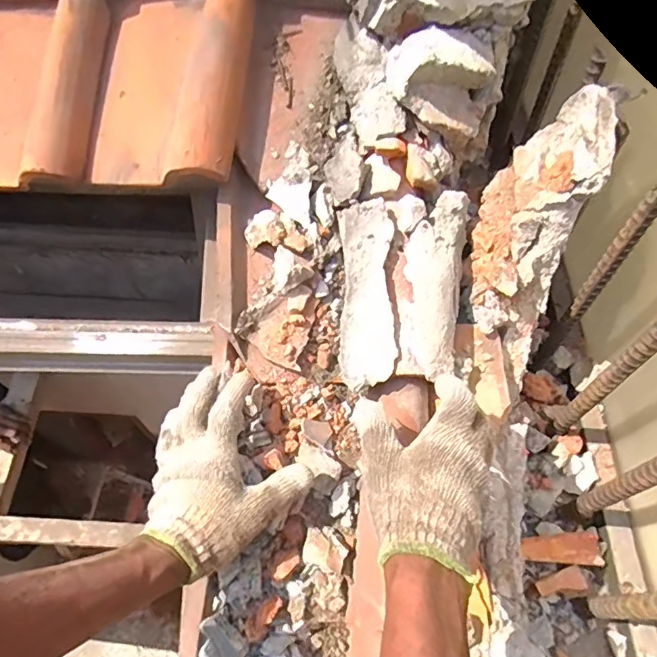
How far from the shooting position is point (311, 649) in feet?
1.54

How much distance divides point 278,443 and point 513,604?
0.28 m

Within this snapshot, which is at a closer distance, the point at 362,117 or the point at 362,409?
the point at 362,409

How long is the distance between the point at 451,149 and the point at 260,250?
0.24 m

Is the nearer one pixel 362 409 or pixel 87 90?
pixel 362 409

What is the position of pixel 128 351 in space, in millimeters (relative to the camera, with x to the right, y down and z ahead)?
(-223, 26, 558)

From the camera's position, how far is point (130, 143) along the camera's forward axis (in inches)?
21.81

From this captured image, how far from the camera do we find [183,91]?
1.775 ft

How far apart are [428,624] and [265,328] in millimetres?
303

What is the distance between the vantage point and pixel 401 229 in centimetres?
52.0

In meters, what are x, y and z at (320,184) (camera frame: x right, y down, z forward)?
(-0.009, -0.157, 0.547)

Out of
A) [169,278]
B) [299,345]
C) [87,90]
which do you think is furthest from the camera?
[169,278]

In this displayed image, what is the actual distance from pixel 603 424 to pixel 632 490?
0.21 m

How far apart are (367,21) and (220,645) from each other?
62.8 cm

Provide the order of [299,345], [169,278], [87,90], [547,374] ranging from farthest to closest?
[169,278] → [547,374] → [87,90] → [299,345]

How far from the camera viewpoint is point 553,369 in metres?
0.71

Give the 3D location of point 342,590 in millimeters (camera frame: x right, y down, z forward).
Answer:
(13, 244, 466)

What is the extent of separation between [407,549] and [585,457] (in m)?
0.40

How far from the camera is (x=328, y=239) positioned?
54.7cm

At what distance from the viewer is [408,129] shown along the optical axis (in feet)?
1.77

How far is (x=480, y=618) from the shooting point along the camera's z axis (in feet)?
1.60

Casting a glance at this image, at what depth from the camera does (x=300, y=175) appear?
0.54m
